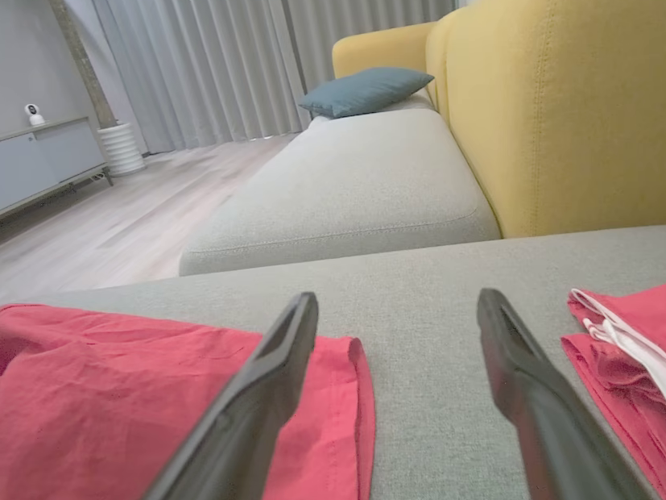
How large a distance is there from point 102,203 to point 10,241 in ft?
1.71

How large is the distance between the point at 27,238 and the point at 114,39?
2.35 meters

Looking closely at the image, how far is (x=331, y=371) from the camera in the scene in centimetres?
27.0

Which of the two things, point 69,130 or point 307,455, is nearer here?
point 307,455

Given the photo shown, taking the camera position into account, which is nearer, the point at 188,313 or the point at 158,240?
the point at 188,313

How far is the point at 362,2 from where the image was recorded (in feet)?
11.09

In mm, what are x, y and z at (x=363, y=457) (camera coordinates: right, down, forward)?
(17, 118, 219)

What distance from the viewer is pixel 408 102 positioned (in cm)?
181.3

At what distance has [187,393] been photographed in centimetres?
23.3

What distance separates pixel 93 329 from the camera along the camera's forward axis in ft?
0.91

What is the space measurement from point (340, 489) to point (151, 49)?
438.8cm

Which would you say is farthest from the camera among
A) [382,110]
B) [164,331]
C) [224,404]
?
[382,110]

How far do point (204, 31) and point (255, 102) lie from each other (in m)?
0.69

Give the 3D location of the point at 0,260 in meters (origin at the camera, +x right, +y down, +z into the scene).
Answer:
(-1.573, 0.056, 2.072)

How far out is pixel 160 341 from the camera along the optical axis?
274mm

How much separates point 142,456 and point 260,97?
3970mm

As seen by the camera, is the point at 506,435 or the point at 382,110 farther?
the point at 382,110

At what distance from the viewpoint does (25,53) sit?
3.04m

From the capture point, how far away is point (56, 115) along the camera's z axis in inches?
126.88

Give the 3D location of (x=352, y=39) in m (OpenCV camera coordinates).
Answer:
(0.138, -1.439, 2.792)

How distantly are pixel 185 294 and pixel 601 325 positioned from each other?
418 millimetres

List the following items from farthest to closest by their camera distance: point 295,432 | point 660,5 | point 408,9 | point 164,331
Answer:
point 408,9, point 660,5, point 164,331, point 295,432

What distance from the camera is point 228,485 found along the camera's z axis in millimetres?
65
